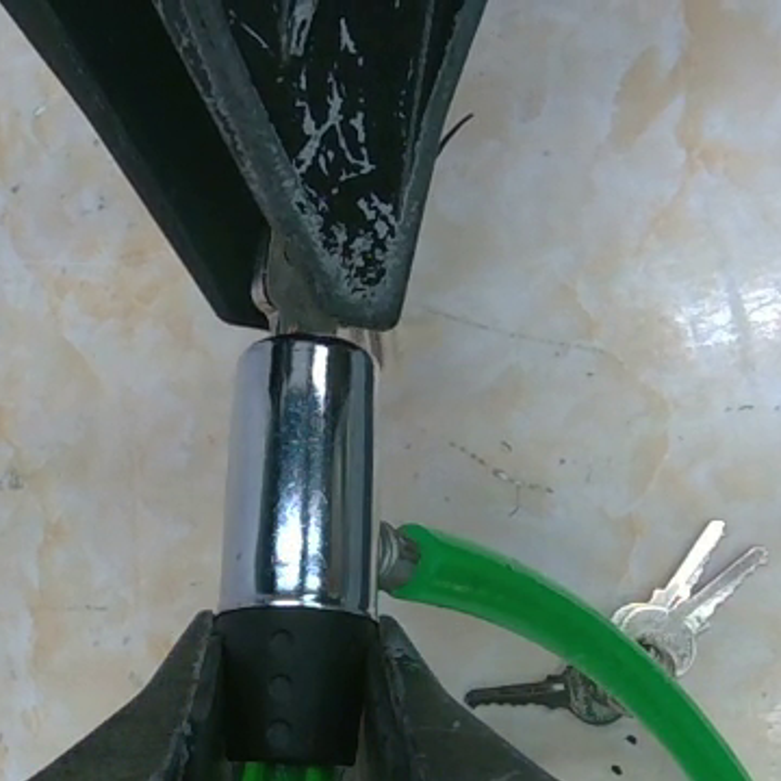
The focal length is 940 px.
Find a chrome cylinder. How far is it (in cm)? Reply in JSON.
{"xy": [302, 432], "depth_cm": 12.4}
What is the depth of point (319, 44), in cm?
11.3
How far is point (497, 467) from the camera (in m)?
0.262
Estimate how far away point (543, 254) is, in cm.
26.4
